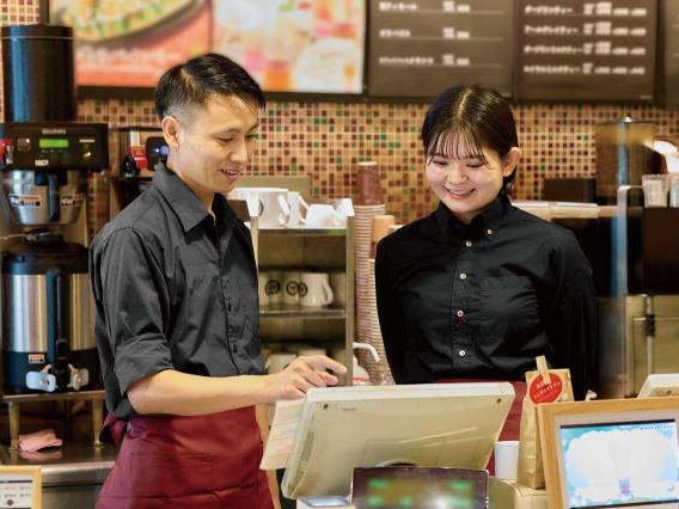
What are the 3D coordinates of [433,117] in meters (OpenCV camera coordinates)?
(0.21, -0.31, 2.77)

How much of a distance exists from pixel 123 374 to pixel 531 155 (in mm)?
3183

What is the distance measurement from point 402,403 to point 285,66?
2904 mm

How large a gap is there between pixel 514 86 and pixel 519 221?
88.5 inches

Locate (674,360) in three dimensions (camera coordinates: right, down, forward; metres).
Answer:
(1.23, 0.39, 4.44)

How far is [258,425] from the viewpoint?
2524mm

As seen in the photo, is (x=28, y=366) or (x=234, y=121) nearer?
(x=234, y=121)

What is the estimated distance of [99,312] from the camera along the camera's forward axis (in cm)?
230

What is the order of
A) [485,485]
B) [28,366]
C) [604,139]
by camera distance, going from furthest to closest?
[604,139], [28,366], [485,485]

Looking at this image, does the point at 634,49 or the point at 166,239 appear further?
the point at 634,49

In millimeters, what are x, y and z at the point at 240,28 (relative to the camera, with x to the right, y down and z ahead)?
(-382, -878, 4684)

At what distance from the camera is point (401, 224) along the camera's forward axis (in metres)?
4.84

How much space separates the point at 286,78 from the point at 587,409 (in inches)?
110

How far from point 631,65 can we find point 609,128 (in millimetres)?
565

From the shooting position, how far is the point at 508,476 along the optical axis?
7.52 feet

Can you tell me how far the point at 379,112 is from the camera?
192 inches

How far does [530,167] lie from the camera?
5044 millimetres

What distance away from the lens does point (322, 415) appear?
199 cm

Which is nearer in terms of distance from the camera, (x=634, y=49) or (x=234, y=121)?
(x=234, y=121)

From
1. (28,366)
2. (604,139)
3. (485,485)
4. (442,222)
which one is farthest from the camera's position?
(604,139)

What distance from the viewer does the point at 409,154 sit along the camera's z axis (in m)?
4.90

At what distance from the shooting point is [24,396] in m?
3.87

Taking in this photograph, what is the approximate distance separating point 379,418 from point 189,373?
0.43 meters
